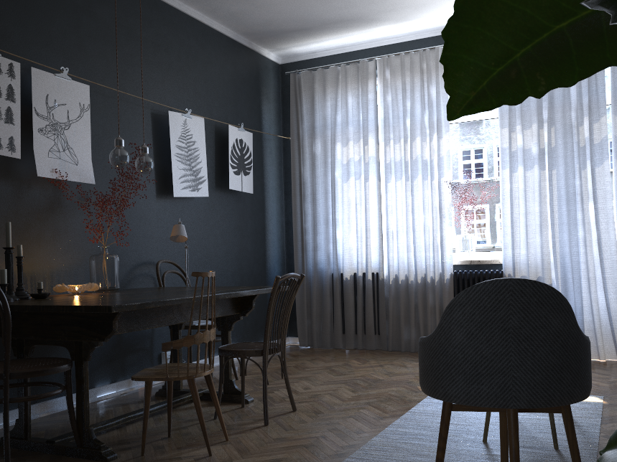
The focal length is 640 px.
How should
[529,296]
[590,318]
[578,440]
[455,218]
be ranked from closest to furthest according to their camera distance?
[529,296] < [578,440] < [590,318] < [455,218]

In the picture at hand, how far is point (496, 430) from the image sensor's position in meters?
3.16

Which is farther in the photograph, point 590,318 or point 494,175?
point 494,175

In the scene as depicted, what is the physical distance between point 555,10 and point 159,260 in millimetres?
4455

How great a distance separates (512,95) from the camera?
53cm

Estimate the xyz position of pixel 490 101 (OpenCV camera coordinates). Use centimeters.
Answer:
(15, -11, 53)

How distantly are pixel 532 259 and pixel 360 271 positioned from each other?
5.20ft

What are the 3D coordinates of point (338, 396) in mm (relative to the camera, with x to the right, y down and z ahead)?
(195, 1068, 4073)

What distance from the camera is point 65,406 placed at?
3.92m

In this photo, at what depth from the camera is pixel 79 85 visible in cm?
409

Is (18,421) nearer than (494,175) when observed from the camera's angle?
Yes

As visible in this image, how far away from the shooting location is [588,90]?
524 cm

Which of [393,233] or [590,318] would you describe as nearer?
[590,318]

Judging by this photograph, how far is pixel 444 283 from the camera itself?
225 inches

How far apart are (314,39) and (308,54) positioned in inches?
15.6

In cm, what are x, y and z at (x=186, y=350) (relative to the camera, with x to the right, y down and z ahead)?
(-98, 96, 509)

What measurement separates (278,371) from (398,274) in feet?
5.09

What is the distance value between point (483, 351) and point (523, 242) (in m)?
3.50

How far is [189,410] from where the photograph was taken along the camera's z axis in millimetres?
3796

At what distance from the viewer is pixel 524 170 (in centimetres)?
544

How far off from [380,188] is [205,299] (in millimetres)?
3127

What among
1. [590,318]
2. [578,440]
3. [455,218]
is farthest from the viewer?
[455,218]

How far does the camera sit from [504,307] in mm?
2167
